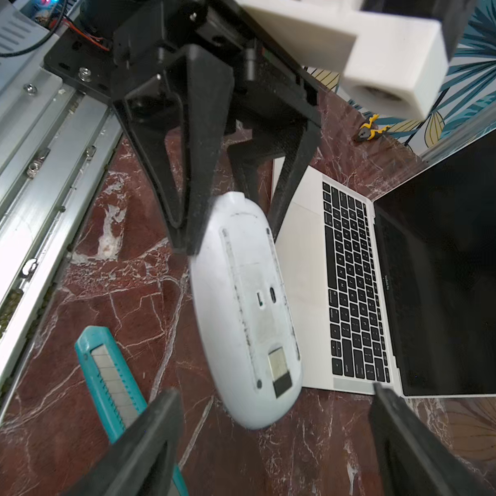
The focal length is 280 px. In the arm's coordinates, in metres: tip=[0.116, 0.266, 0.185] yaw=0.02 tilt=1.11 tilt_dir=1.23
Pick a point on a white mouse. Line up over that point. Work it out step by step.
White mouse: at (242, 312)
Spot straight below the gripper: (228, 405)
Error right in the picture ~ -0.001 m
Error up in the picture ~ 0.036 m
Picture right, in the arm's axes = (cos(yaw), sin(yaw)) = (cos(0.02), sin(0.02)) = (1.000, 0.020)
Picture up, in the arm's axes = (-sin(yaw), cos(yaw)) = (-0.020, 1.000)
Move = error right * picture right + error up * picture up = -0.001 * (1.000, 0.020) + 0.036 * (-0.020, 1.000) = (-0.002, 0.036) m
New position = tip + move = (0.116, 0.266) + (-0.002, 0.036) = (0.114, 0.302) m
Distance to move = sqrt((-0.002)**2 + 0.036**2) = 0.036 m
Already lined up (within 0.02 m)? 0.036 >= 0.02, so no
